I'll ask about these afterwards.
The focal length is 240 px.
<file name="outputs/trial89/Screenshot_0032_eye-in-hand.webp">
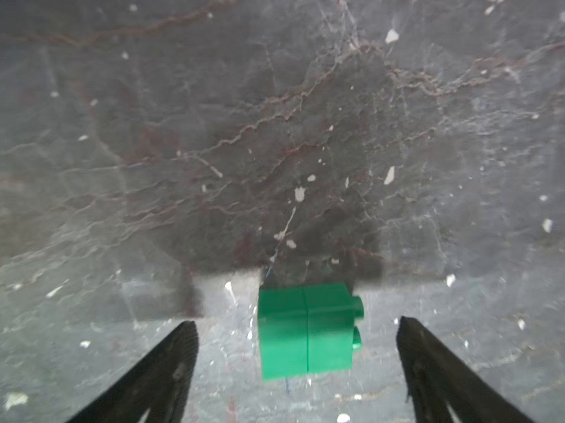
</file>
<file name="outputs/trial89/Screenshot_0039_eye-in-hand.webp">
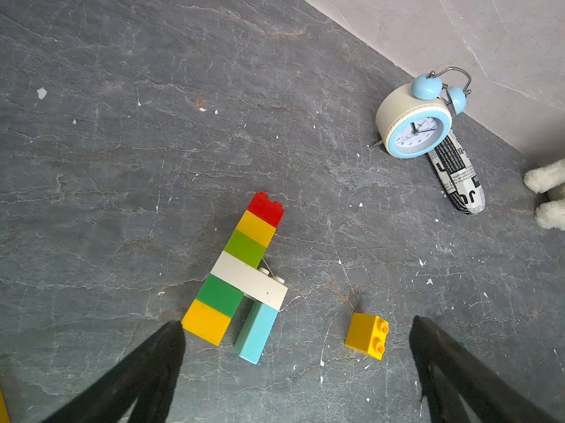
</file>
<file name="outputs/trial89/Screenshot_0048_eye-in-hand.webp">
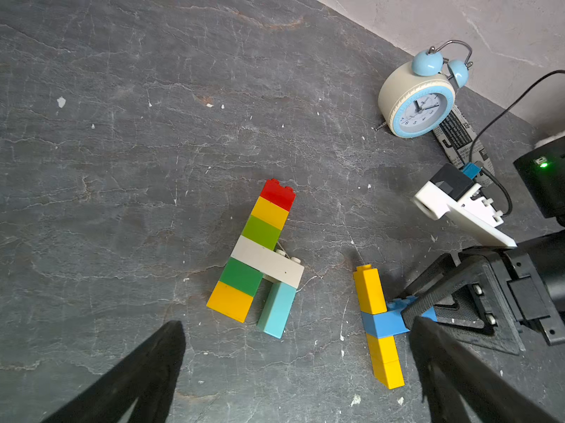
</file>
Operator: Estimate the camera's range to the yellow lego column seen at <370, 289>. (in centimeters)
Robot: 23.4 cm
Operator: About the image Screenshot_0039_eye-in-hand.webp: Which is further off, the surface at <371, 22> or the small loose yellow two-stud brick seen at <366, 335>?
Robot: The surface at <371, 22>
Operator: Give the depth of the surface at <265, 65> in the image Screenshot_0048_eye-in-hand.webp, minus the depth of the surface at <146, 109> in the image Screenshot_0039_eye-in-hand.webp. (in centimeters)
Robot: 7.0 cm
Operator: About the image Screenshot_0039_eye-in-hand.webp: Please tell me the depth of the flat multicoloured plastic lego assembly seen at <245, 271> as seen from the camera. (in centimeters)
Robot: 20.1 cm
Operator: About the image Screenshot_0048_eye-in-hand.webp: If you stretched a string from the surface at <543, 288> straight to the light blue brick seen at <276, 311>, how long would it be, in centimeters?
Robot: 20.0 cm
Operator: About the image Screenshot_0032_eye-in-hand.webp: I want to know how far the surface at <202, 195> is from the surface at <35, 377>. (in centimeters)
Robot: 11.1 cm
